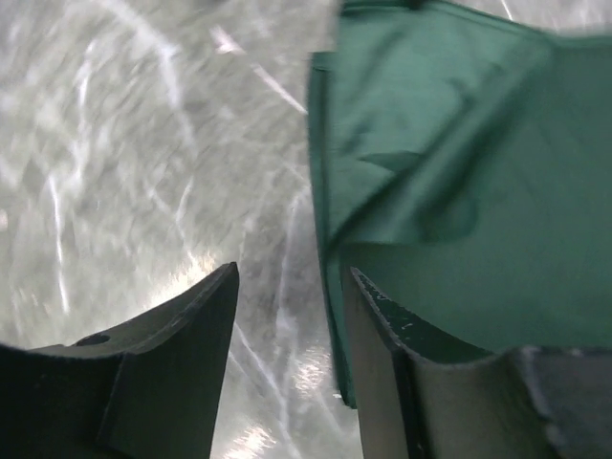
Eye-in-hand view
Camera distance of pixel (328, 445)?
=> 23.7 centimeters.
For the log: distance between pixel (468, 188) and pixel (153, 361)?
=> 24.8 centimeters.
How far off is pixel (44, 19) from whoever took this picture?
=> 23.5 centimeters.
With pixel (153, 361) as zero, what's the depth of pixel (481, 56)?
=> 20.4 centimeters.
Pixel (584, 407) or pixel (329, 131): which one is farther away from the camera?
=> Pixel (329, 131).
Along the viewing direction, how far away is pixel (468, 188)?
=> 26.5 centimeters.
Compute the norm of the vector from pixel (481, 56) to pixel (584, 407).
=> 30.4 centimeters.
